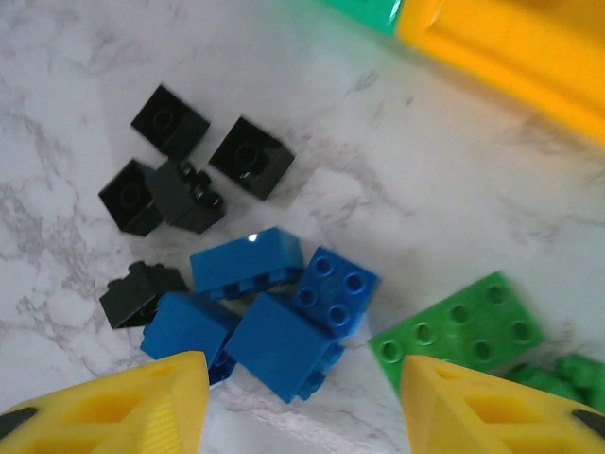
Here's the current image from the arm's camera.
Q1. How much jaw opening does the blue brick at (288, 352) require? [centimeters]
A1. About 3.2cm.

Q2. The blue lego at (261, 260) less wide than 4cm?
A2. Yes

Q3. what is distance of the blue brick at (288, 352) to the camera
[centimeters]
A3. Maybe 16.0cm.

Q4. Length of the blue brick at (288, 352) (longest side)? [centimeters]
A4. That's around 4.8cm.

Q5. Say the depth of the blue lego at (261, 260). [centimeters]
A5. Maybe 17.0cm.

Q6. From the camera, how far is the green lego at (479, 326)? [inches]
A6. It's roughly 5.9in from the lens.

